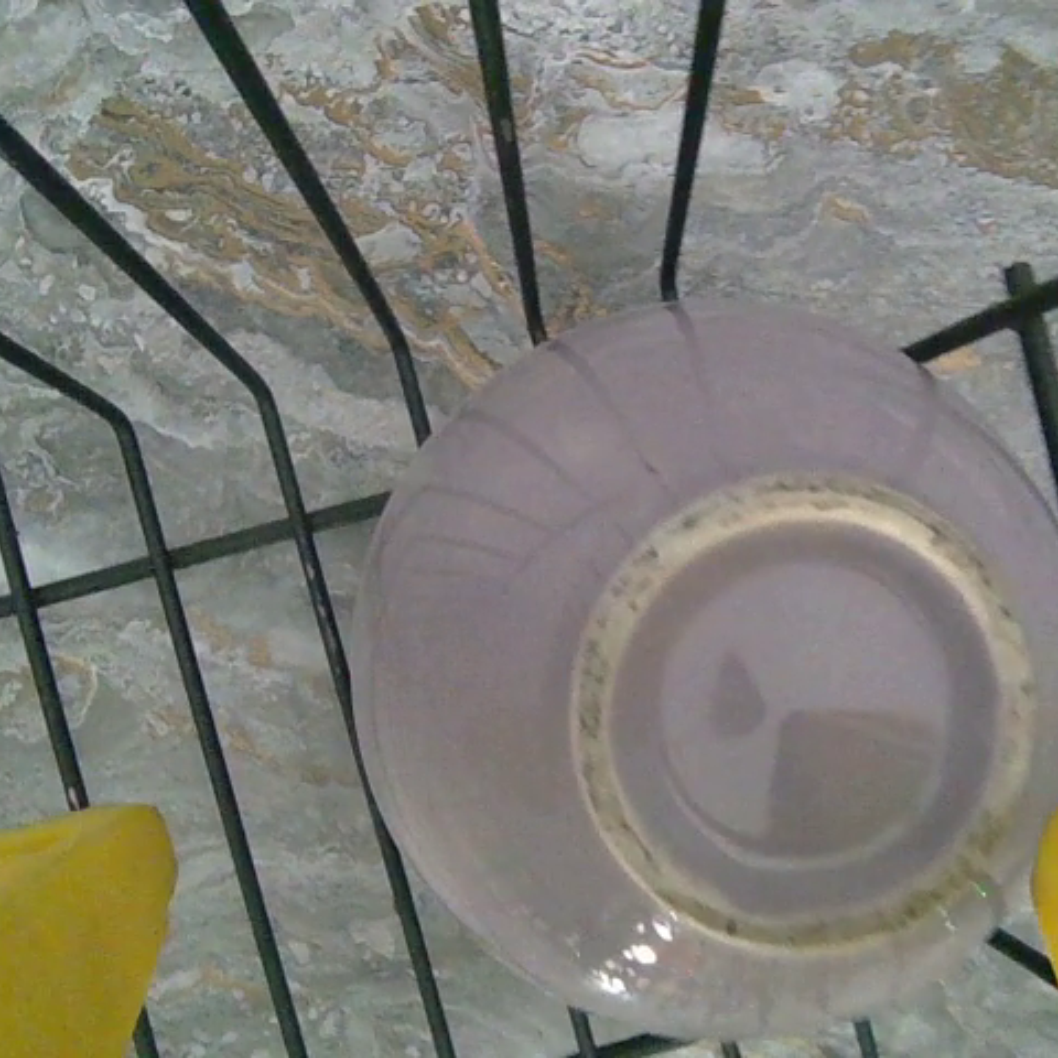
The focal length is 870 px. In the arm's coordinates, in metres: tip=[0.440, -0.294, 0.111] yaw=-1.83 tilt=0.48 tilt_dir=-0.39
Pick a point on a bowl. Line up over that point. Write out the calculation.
Bowl: at (726, 686)
Where the gripper would land: (602, 855)
Error right in the image ≈ 0.013 m
Error up in the image ≈ 0.018 m
Image right, in the arm's axes = (cos(yaw), sin(yaw)) = (cos(-1.83), sin(-1.83)) = (-0.256, -0.967)
Image up, in the arm's axes = (-sin(yaw), cos(yaw)) = (0.967, -0.256)
Move = error right * image right + error up * image up = 0.013 * (-0.256, -0.967) + 0.018 * (0.967, -0.256) = (0.014, -0.017) m
Target = tip + move = (0.440, -0.294) + (0.014, -0.017) = (0.454, -0.311) m
Distance to move = sqrt(0.014^2 + (-0.017)^2) = 0.022 m
Already lined up (within 0.02 m)? 0.022 >= 0.02, so no
